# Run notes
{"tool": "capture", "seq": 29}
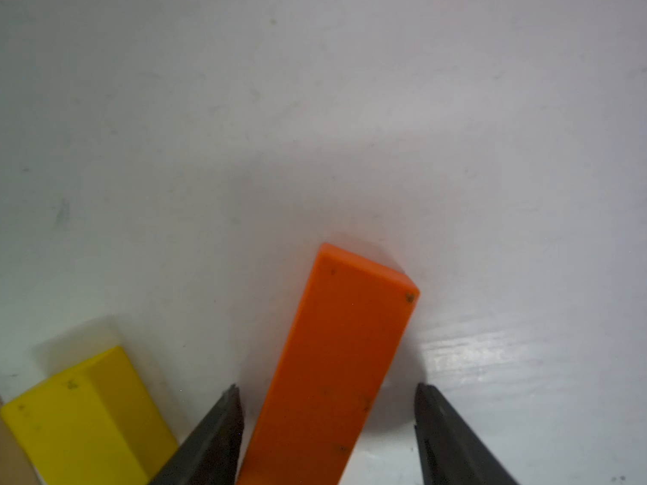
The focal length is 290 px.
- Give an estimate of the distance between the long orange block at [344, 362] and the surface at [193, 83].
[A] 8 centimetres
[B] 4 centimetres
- [A]
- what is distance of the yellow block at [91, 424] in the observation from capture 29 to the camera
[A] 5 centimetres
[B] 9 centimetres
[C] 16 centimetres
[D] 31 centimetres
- [B]
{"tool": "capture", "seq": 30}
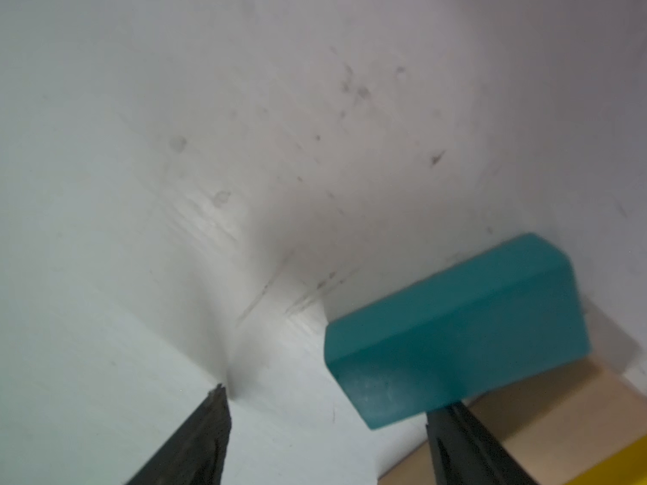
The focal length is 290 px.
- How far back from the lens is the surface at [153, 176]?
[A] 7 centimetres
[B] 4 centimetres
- [A]
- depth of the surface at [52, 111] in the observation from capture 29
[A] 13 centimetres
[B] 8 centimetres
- [B]
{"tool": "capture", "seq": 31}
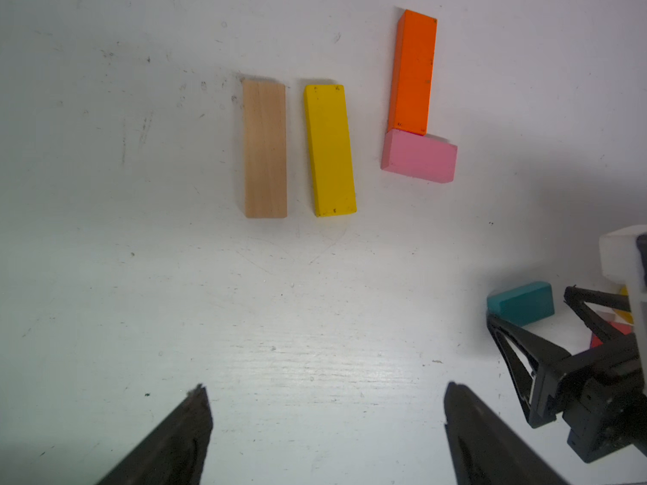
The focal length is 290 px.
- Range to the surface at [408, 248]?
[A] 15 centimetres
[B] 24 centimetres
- [B]
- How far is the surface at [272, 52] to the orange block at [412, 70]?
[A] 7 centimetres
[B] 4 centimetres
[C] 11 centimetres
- [C]
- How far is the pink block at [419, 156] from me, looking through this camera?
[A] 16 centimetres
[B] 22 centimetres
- [B]
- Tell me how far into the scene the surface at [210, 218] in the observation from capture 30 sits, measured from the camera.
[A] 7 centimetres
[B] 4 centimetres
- [A]
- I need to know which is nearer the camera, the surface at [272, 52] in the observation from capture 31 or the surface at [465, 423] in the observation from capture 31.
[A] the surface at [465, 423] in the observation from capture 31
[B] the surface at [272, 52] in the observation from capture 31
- [A]
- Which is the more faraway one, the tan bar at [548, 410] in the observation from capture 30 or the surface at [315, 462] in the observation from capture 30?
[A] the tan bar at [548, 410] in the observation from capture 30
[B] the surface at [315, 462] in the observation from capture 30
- [B]
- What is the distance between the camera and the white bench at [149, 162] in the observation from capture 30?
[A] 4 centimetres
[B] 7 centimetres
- [B]
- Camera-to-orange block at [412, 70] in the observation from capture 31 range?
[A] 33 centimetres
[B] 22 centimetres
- [B]
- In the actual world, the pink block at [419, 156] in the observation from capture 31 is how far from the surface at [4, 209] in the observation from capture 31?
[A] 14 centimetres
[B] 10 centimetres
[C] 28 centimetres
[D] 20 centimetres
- [C]
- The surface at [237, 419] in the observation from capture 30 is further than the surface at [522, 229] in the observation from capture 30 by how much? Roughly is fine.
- 3 centimetres.
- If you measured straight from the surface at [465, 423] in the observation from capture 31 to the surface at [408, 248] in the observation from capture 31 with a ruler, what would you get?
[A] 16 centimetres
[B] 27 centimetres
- [A]
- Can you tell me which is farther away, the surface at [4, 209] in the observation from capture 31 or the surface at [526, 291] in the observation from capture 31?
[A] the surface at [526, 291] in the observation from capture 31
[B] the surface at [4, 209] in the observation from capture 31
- [A]
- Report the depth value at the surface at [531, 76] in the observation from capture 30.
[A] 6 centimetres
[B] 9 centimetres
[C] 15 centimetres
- [A]
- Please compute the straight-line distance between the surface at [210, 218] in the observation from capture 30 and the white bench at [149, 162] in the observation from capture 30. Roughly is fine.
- 2 centimetres.
